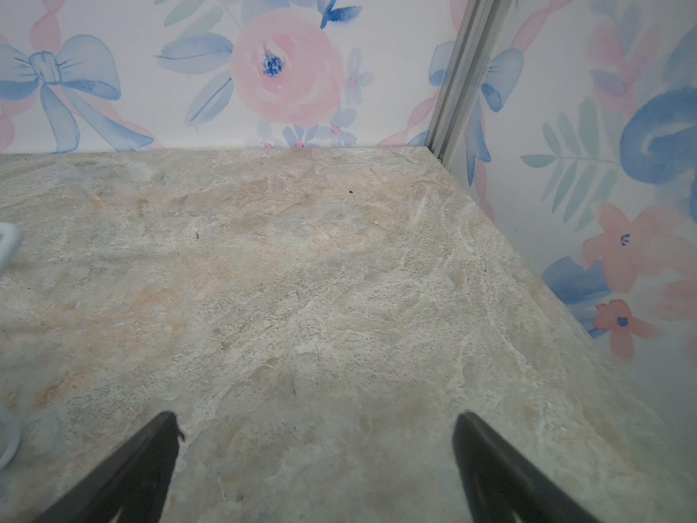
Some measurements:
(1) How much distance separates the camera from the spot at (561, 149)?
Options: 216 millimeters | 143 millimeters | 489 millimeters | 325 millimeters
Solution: 325 millimeters
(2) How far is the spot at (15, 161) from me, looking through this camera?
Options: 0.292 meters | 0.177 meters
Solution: 0.292 meters
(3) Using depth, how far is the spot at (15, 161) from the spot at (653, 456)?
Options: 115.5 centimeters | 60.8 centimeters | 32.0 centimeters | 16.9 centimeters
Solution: 60.8 centimeters
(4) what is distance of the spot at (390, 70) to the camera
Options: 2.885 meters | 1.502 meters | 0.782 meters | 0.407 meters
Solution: 0.407 meters
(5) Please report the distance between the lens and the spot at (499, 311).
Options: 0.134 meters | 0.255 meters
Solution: 0.255 meters
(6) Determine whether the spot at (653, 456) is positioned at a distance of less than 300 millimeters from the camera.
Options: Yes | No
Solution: Yes
